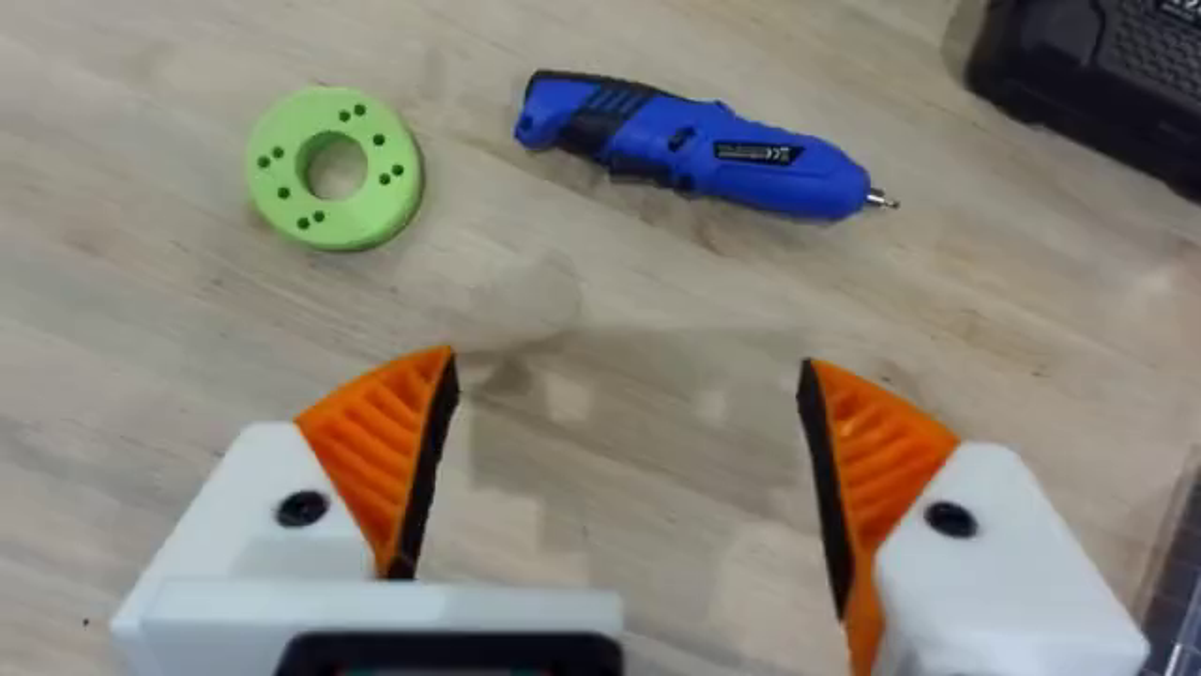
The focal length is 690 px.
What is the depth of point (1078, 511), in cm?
44.0
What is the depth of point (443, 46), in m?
0.398
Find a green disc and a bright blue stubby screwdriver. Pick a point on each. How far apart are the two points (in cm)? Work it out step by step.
Green disc: pixel (323, 115), depth ≈ 36.8 cm
Bright blue stubby screwdriver: pixel (668, 139), depth ≈ 37.3 cm
Gap in the image plane ≈ 18.6 cm
Depth gap = 37.3 - 36.8 = 0.5 cm
Straight-line distance = sqrt(gap in the image plane^2 + depth gap^2) = sqrt(18.6^2 + 0.5^2) = 18.6 cm
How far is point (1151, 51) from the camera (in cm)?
39.0
